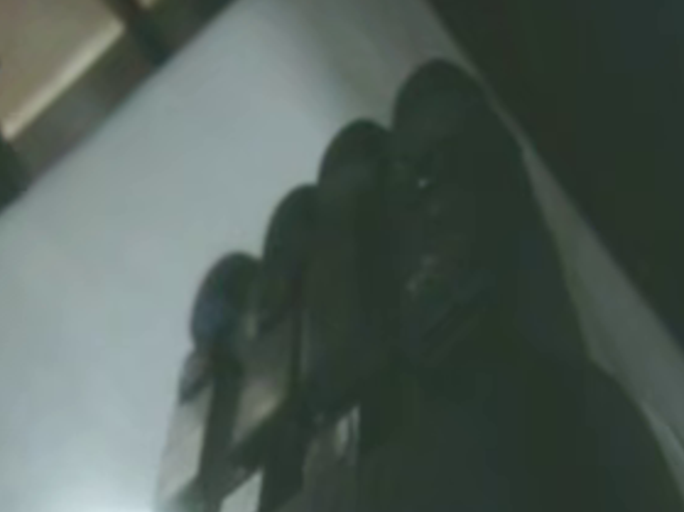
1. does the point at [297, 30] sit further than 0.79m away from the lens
no
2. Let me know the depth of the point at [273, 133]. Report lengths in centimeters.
Depth: 41.7cm.
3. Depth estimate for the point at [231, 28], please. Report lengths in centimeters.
Somewhere near 41.0cm.
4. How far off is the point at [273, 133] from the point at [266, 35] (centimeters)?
Roughly 4.6cm in a straight line.
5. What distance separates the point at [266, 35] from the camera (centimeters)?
The depth is 41.2cm.
